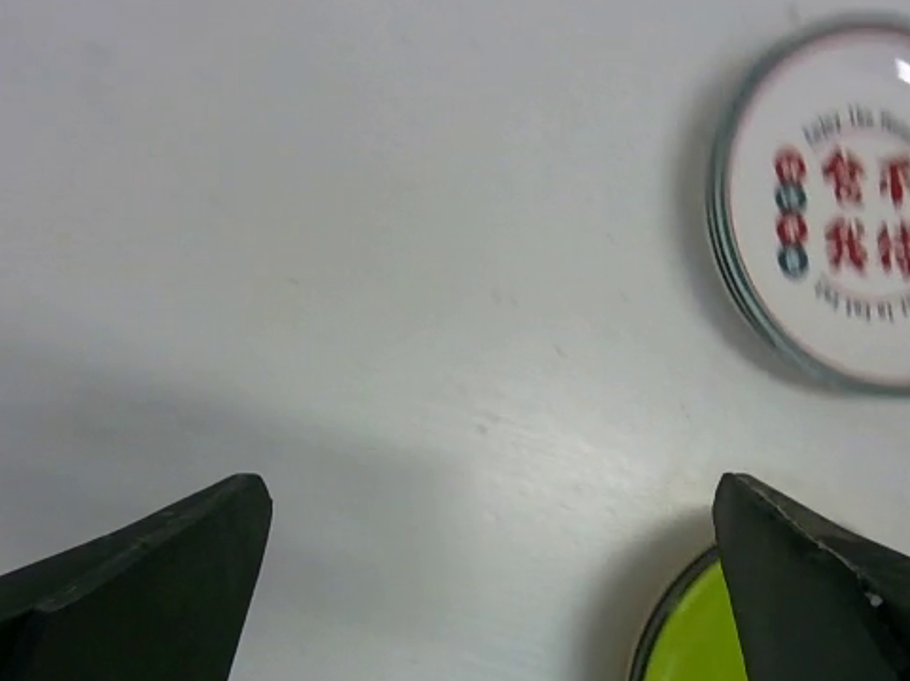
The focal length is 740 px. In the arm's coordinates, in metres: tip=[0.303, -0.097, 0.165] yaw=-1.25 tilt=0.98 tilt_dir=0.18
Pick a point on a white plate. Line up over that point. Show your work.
White plate: pixel (878, 154)
Where the gripper would land: (420, 481)
Offset right in the image ~ 0.209 m
Offset up in the image ~ 0.151 m
Image right, in the arm's axes = (cos(yaw), sin(yaw)) = (cos(-1.25), sin(-1.25)) = (0.315, -0.949)
Image up, in the arm's axes = (-sin(yaw), cos(yaw)) = (0.949, 0.315)
Move = offset right * image right + offset up * image up = 0.209 * (0.315, -0.949) + 0.151 * (0.949, 0.315) = (0.209, -0.151) m
Target = tip + move = (0.303, -0.097) + (0.209, -0.151) = (0.512, -0.248) m
Distance to move = sqrt(0.209**2 + (-0.151)**2) = 0.258 m
Already lined up (within 0.02 m)? 0.258 >= 0.02, so no
